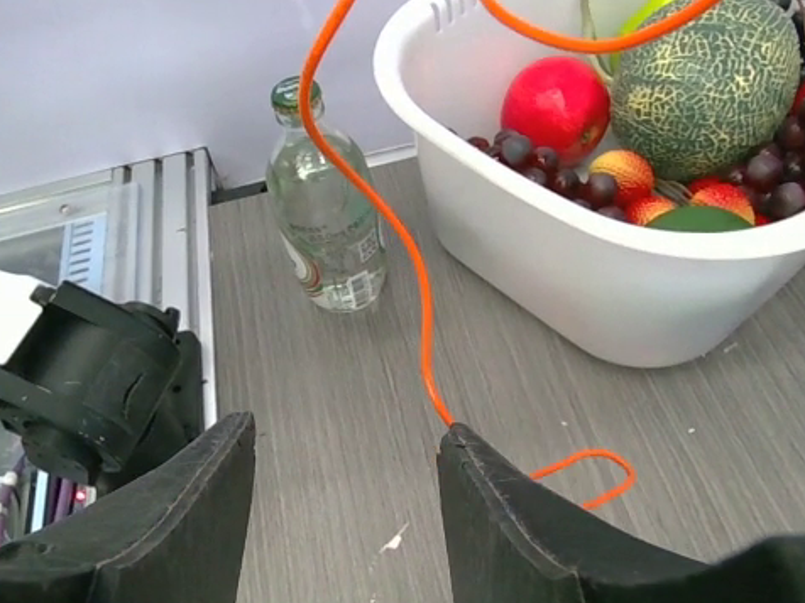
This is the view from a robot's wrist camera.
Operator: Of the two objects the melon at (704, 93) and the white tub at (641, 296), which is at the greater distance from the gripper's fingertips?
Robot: the melon
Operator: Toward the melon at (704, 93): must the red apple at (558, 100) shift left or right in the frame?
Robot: right
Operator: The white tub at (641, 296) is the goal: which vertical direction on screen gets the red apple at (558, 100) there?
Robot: down
